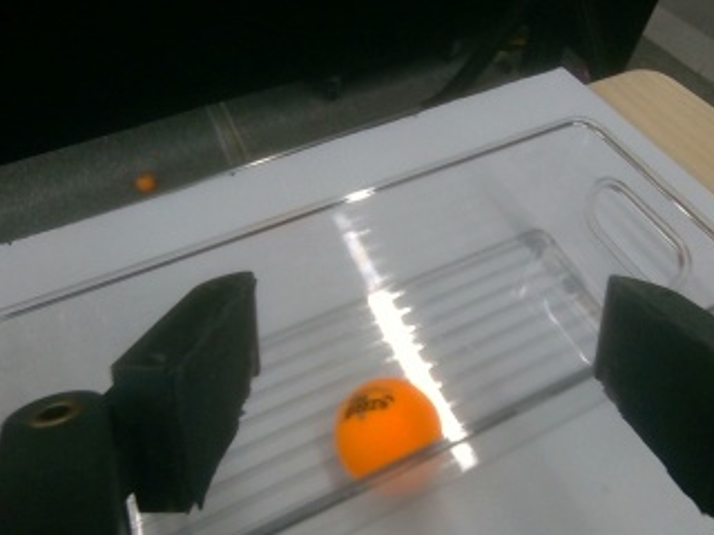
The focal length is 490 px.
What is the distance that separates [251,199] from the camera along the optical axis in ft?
0.94

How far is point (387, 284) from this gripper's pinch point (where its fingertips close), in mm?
132

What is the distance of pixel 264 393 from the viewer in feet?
0.71

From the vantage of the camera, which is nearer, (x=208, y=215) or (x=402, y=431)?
(x=402, y=431)

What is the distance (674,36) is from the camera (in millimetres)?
1545

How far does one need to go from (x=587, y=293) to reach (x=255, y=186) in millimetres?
194

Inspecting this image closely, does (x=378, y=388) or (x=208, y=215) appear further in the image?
(x=208, y=215)

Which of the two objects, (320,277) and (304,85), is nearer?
(320,277)

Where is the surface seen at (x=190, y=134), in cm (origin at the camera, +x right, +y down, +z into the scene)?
(-43.7, -35.1, 130.3)

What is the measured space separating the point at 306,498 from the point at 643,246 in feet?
0.60

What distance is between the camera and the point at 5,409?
0.17 m

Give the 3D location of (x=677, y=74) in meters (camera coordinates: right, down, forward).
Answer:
(0.980, -0.591, 1.422)

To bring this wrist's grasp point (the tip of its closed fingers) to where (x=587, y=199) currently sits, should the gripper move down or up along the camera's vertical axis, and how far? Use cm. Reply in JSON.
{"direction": "up", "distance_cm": 3.8}

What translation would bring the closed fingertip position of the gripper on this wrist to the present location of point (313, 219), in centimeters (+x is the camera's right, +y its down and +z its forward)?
(-3.1, -2.5, 7.3)

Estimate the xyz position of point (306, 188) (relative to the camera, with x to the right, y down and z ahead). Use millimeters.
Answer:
(-29, -47, 290)

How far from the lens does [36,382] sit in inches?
7.42

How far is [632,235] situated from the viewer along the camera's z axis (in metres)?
0.21

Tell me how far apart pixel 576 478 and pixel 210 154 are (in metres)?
1.23

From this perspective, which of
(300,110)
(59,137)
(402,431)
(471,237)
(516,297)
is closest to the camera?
(402,431)

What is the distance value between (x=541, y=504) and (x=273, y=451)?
0.11m

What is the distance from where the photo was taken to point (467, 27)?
4.570ft

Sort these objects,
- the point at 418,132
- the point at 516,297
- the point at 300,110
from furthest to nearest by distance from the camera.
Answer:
the point at 300,110 > the point at 418,132 > the point at 516,297

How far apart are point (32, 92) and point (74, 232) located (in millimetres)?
1038

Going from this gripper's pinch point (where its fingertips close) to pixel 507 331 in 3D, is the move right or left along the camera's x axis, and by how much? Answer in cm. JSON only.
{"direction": "right", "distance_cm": 5.6}

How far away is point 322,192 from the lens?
0.29 metres

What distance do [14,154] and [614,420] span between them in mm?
1394

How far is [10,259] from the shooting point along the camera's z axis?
267 millimetres
